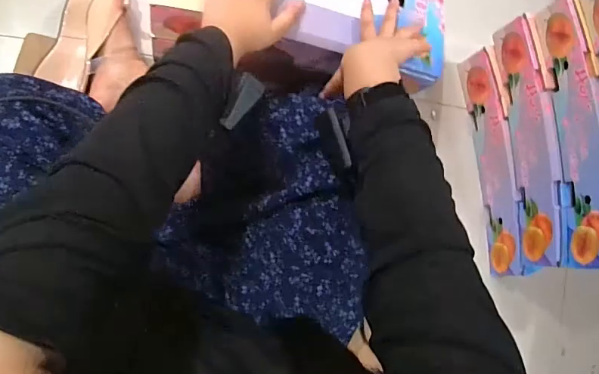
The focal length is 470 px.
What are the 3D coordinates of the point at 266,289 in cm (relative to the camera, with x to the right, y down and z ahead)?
(-3.3, 11.5, 51.3)

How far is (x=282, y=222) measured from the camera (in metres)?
0.54

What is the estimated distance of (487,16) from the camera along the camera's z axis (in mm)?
904

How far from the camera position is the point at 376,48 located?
18.94 inches

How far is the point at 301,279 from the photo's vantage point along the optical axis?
1.692 feet

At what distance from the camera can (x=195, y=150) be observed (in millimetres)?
400

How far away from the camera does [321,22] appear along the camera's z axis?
555 millimetres

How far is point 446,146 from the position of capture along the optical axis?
2.737ft

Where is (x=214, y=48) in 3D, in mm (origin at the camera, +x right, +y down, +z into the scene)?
(-83, -139, 443)

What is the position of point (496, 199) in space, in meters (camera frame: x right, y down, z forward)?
(0.356, 0.033, 0.784)

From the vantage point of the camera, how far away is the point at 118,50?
1.972 ft

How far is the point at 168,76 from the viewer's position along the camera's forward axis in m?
0.39
